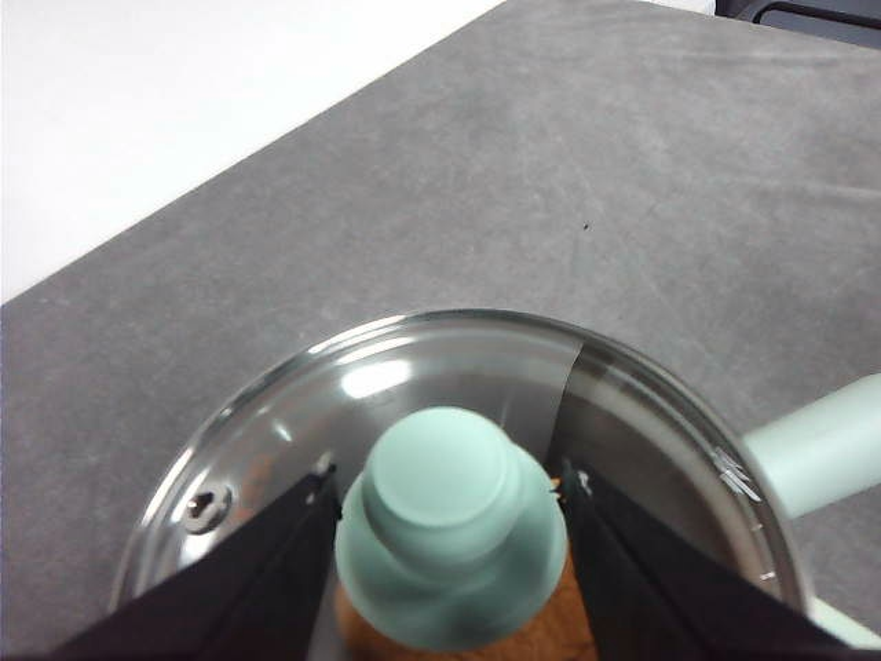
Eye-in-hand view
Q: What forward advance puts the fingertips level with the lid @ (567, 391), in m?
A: 0.070 m more.
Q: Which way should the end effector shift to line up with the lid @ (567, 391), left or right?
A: I'm going with right.
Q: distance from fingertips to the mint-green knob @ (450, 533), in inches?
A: The gap is 0.6 in.
